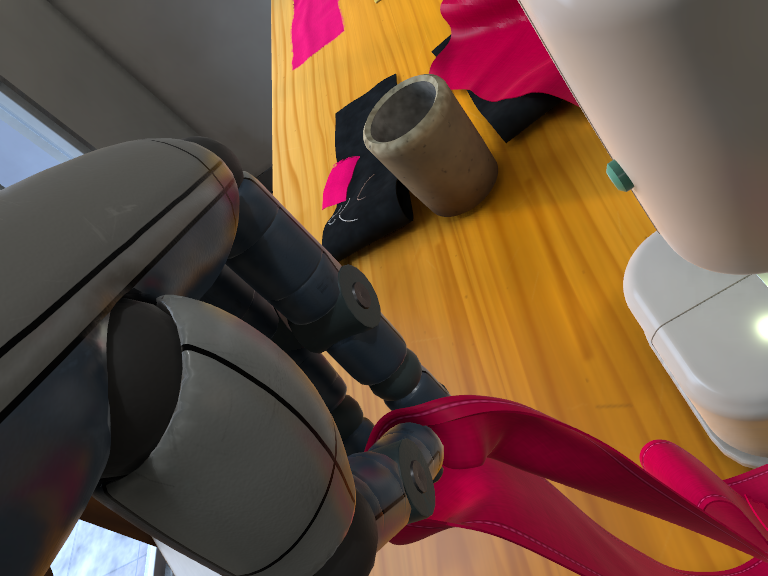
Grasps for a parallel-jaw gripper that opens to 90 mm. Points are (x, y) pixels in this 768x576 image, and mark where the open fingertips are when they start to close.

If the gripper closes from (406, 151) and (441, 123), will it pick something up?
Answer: No

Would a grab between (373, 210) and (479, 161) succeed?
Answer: No

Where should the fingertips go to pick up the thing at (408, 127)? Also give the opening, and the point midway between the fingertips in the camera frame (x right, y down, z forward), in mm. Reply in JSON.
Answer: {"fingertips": [[378, 176], [470, 97]], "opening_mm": 90, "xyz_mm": [30, -113, 516]}

